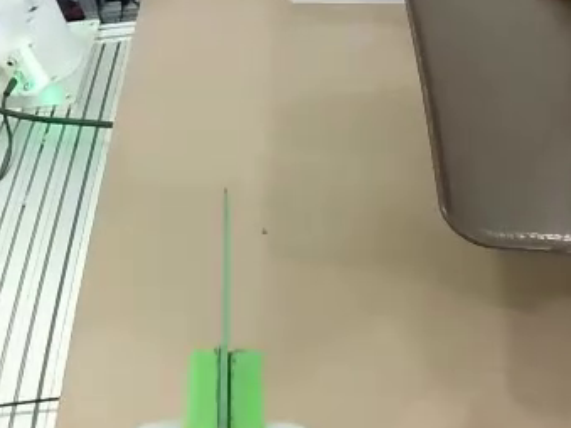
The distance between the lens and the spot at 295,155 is 666 mm.
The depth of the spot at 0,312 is 712 mm.
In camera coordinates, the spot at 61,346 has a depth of 680 mm.
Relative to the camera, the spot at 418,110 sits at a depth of 701 mm.
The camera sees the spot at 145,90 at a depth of 746 mm.
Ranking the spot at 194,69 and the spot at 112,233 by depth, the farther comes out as the spot at 194,69.
